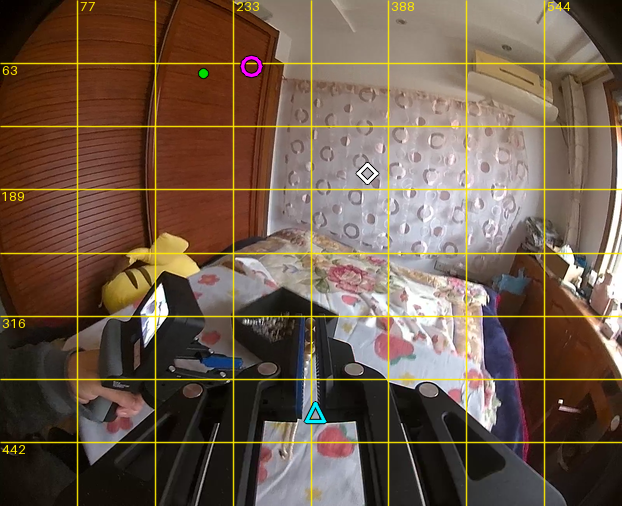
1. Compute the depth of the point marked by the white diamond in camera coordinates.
77.1 inches.
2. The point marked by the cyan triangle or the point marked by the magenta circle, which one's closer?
The point marked by the cyan triangle.
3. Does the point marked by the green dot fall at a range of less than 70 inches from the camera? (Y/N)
Y.
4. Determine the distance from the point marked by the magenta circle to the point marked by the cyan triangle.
58.4 inches.
